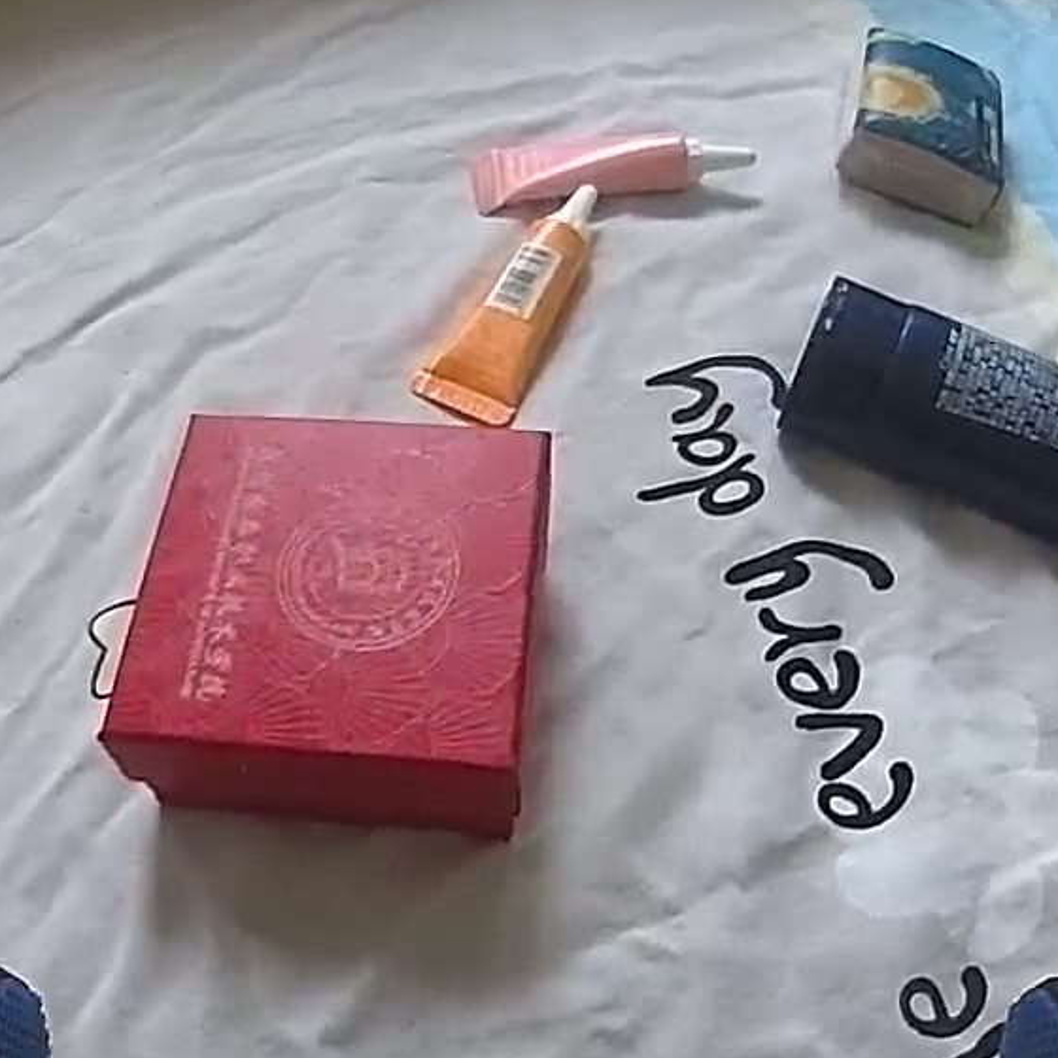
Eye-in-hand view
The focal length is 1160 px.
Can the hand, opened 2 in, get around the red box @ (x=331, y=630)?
no
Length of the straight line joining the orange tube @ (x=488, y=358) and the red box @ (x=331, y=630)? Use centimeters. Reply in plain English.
The straight-line distance between the orange tube @ (x=488, y=358) and the red box @ (x=331, y=630) is 9.4 cm.
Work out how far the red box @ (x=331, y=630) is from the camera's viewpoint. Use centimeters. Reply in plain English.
The z-distance from the camera to the red box @ (x=331, y=630) is 18.9 cm.
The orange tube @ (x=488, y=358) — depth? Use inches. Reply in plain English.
Relative to the camera, the orange tube @ (x=488, y=358) sits at a depth of 10.1 in.
